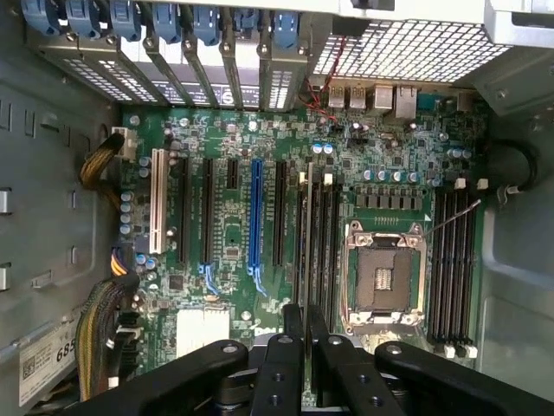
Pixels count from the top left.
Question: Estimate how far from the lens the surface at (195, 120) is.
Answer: 29.2cm

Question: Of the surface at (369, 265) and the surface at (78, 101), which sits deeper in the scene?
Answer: the surface at (369, 265)

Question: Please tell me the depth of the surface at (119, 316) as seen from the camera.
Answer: 28.8cm

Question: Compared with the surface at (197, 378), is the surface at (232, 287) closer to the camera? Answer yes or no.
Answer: no

